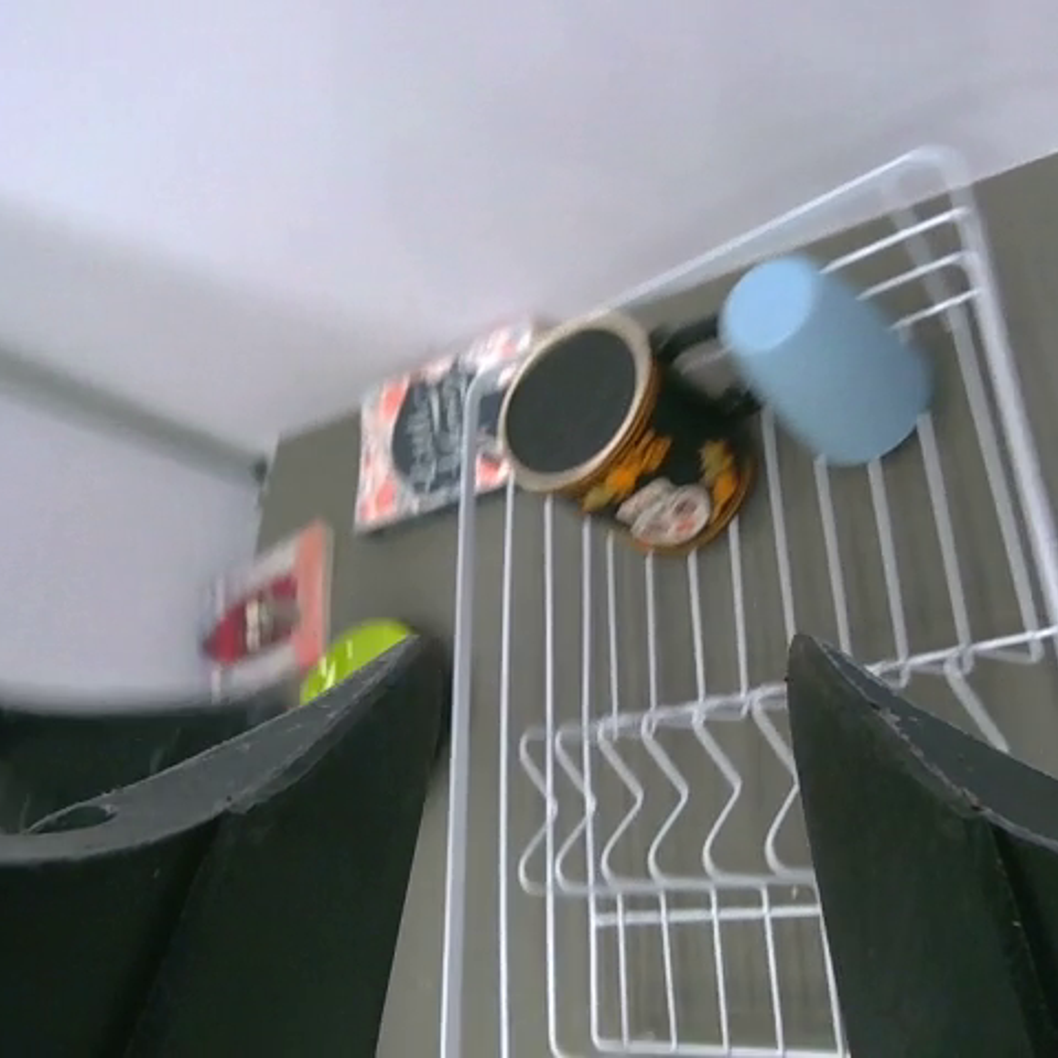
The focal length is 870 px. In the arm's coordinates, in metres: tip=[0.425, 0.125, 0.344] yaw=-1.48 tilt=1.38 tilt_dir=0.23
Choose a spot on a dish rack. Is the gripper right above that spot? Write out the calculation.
Dish rack: pixel (657, 926)
Going straight down, the gripper lands at: (1043, 841)
Offset right in the picture ~ -0.209 m
Offset up in the picture ~ -0.029 m
Picture right, in the arm's axes = (cos(yaw), sin(yaw)) = (cos(-1.48), sin(-1.48)) = (0.091, -0.996)
Picture up, in the arm's axes = (-sin(yaw), cos(yaw)) = (0.996, 0.091)
Move = offset right * picture right + offset up * picture up = -0.209 * (0.091, -0.996) + (-0.029) * (0.996, 0.091) = (-0.048, 0.206) m
Target = tip + move = (0.425, 0.125) + (-0.048, 0.206) = (0.377, 0.331) m
Distance to move = sqrt((-0.048)**2 + 0.206**2) = 0.212 m
Lined up (within 0.02 m)? 0.212 >= 0.02, so no
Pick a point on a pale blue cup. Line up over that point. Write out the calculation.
Pale blue cup: pixel (814, 347)
Going straight down, the gripper lands at: (1043, 841)
Offset right in the picture ~ -0.031 m
Offset up in the picture ~ 0.209 m
Picture right, in the arm's axes = (cos(yaw), sin(yaw)) = (cos(-1.48), sin(-1.48)) = (0.091, -0.996)
Picture up, in the arm's axes = (-sin(yaw), cos(yaw)) = (0.996, 0.091)
Move = offset right * picture right + offset up * picture up = -0.031 * (0.091, -0.996) + 0.209 * (0.996, 0.091) = (0.205, 0.050) m
Target = tip + move = (0.425, 0.125) + (0.205, 0.050) = (0.630, 0.175) m
Distance to move = sqrt(0.205**2 + 0.050**2) = 0.211 m
Already lined up (within 0.02 m)? 0.211 >= 0.02, so no
